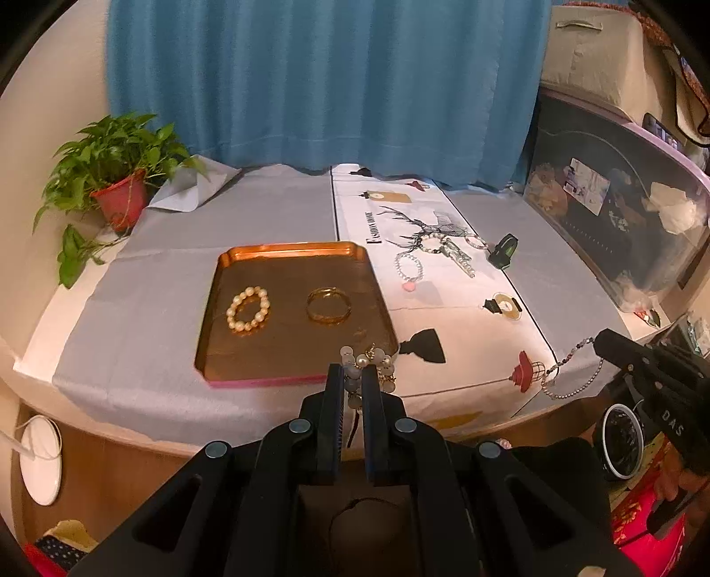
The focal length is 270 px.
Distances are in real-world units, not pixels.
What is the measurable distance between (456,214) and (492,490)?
0.67 m

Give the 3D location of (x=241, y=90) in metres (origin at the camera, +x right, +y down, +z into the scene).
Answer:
(-0.276, -0.523, 0.484)

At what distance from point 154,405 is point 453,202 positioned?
777 millimetres

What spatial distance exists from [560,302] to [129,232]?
3.194 ft

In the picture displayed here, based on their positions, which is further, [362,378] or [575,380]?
[575,380]

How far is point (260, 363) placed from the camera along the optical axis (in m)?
0.31

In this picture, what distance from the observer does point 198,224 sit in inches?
20.18

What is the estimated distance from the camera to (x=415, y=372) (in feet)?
1.04

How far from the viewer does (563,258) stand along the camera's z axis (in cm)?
54.8

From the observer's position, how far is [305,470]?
0.220ft

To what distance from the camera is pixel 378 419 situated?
0.08m

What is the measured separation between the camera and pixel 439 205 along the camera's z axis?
64.9 centimetres

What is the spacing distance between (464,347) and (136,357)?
0.46m

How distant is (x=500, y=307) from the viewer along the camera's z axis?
0.41m

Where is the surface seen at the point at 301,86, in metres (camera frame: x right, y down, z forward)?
(-0.133, -0.549, 0.529)

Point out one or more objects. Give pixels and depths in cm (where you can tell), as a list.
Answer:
- potted plant (111, 187)
- pearl bracelet (247, 309)
- copper tray (293, 364): 31.2 cm
- black-green watch (504, 251): 46.1 cm
- dark plastic storage bin (621, 222)
- white printed runner (453, 311): 39.4 cm

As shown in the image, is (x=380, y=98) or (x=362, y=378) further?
(x=380, y=98)

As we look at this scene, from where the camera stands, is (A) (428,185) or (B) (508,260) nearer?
(B) (508,260)
